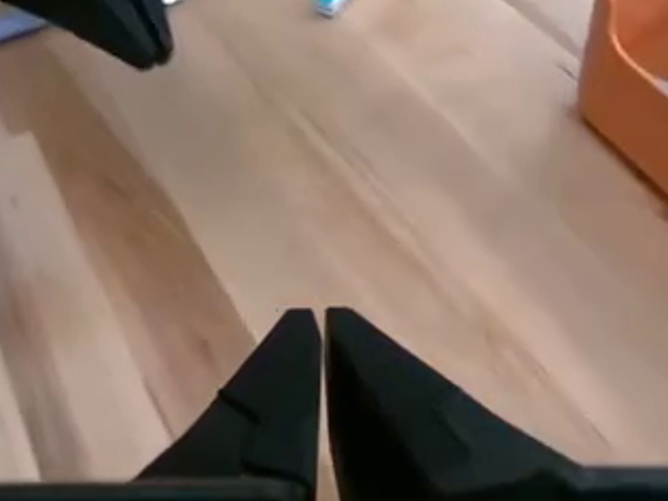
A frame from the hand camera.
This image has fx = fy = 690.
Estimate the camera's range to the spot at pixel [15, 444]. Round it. 23 cm
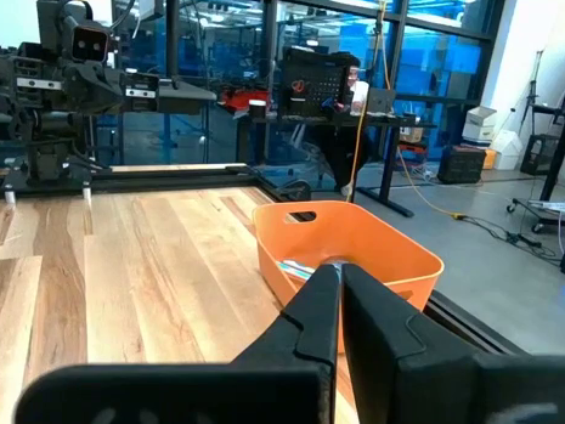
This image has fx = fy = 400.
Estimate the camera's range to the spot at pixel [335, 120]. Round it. 260 cm
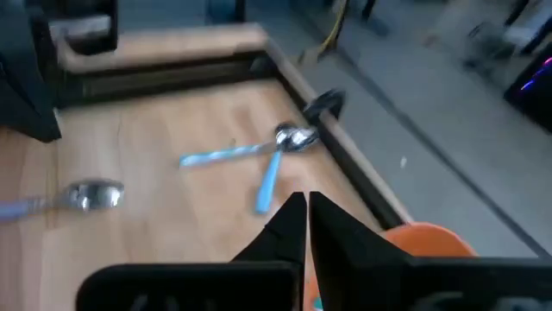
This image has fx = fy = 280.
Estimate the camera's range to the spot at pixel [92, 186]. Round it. 28 cm
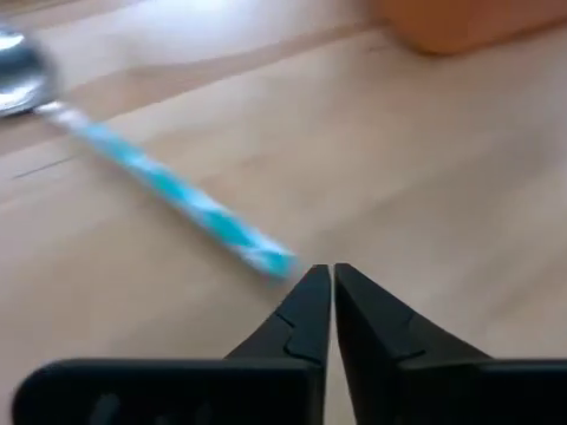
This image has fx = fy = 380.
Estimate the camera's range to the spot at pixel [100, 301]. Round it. 14 cm
